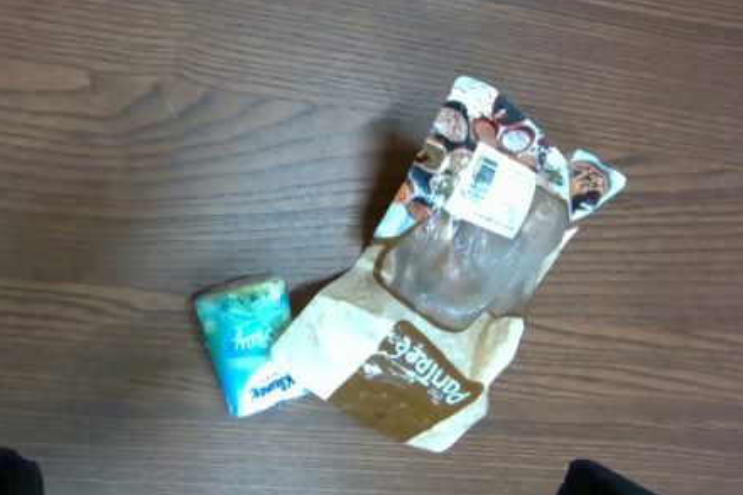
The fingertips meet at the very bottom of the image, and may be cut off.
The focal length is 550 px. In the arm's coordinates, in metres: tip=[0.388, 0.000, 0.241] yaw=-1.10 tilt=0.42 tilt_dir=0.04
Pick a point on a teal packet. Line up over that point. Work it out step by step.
Teal packet: pixel (242, 306)
Spot straight below the gripper: (220, 320)
Error right in the picture ≈ 0.012 m
Error up in the picture ≈ 0.008 m
Picture right, in the arm's axes = (cos(yaw), sin(yaw)) = (cos(-1.10), sin(-1.10)) = (0.454, -0.891)
Picture up, in the arm's axes = (-sin(yaw), cos(yaw)) = (0.891, 0.454)
Move = error right × picture right + error up × picture up = 0.012 × (0.454, -0.891) + 0.008 × (0.891, 0.454) = (0.013, -0.007) m
Goal = tip + move = (0.388, 0.000) + (0.013, -0.007) = (0.401, -0.007) m
Length of the move = √(0.013² + (-0.007)²) = 0.015 m
Lined up before moving (within 0.02 m)? 0.015 < 0.02, so yes
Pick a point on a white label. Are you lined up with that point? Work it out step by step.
White label: pixel (488, 201)
Spot straight below the gripper: (220, 320)
Error right in the picture ≈ 0.141 m
Error up in the picture ≈ 0.068 m
Picture right, in the arm's axes = (cos(yaw), sin(yaw)) = (cos(-1.10), sin(-1.10)) = (0.454, -0.891)
Picture up, in the arm's axes = (-sin(yaw), cos(yaw)) = (0.891, 0.454)
Move = error right × picture right + error up × picture up = 0.141 × (0.454, -0.891) + 0.068 × (0.891, 0.454) = (0.125, -0.095) m
Goal = tip + move = (0.388, 0.000) + (0.125, -0.095) = (0.513, -0.095) m
Length of the move = √(0.125² + (-0.095)²) = 0.157 m
Lined up (within 0.02 m)? 0.157 ≥ 0.02, so no
